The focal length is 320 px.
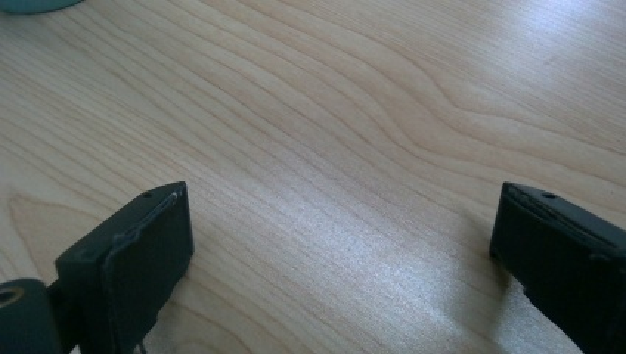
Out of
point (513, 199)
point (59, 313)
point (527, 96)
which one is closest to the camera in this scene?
point (59, 313)

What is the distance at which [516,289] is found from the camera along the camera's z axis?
0.093 metres

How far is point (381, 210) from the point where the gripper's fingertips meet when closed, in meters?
0.016

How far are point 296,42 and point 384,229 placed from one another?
0.295 feet

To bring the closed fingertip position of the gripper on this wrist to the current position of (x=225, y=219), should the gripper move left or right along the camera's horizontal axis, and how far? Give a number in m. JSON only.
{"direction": "left", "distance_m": 0.037}

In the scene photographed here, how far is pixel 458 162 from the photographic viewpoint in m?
0.112

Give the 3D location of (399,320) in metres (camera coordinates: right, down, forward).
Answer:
(0.024, 0.040, 0.090)

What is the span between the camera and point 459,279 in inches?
3.72

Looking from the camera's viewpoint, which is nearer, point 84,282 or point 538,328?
point 84,282

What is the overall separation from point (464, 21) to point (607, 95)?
0.210 ft

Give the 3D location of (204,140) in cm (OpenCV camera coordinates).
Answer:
(-3.9, -1.3, 11.7)

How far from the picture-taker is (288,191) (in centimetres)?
10.8

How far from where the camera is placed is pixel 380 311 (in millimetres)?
91

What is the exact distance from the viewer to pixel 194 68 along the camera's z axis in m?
0.133

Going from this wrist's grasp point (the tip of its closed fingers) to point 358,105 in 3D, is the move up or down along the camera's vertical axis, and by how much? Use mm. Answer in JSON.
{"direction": "up", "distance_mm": 34}

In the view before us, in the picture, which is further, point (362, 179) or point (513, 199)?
point (362, 179)

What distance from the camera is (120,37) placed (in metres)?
0.142

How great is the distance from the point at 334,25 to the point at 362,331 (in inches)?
4.90

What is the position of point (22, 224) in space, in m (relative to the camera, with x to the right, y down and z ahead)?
(-0.094, 0.016, 0.103)

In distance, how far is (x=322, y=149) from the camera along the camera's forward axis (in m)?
0.115

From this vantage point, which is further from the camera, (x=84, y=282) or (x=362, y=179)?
(x=362, y=179)

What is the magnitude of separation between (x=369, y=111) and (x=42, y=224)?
0.389ft

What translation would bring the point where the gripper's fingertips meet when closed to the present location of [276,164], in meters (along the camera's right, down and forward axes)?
(-0.021, -0.011, 0.000)

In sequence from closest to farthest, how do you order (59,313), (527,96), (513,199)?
(59,313) < (513,199) < (527,96)

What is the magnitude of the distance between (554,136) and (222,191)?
0.121m

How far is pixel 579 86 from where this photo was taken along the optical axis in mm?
128

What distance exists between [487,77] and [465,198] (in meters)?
0.057
